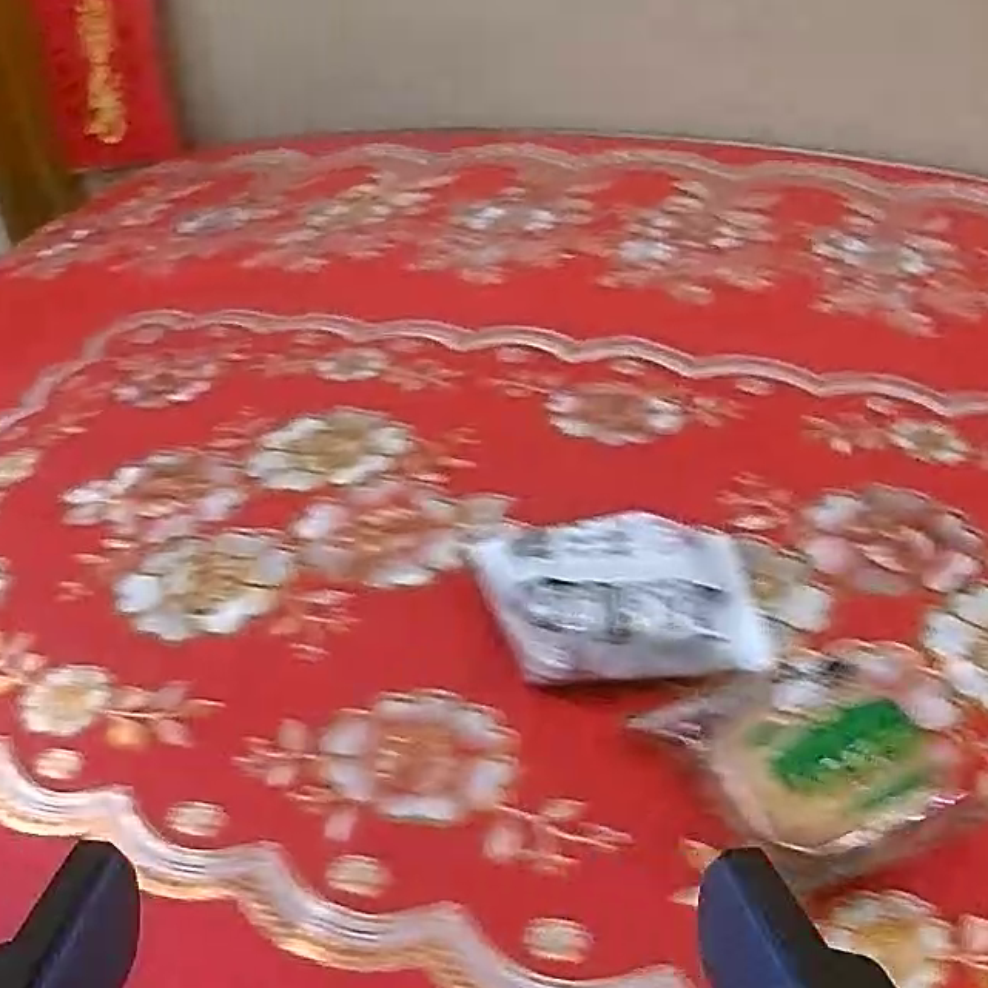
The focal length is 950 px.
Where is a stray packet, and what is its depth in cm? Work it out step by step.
Pixel: (620, 592)
Opposite edges: (492, 608), (750, 587)
Apparent size = √((750 − 492)² + (608 − 587)²) = 259 px
True size ≈ 7.0 cm
Distance from the camera = focal length × true size / apparent size = 950 × 7.0 / 259 = 25.7 cm
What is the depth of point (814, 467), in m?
0.301
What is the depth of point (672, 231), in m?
0.457
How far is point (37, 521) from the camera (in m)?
0.349
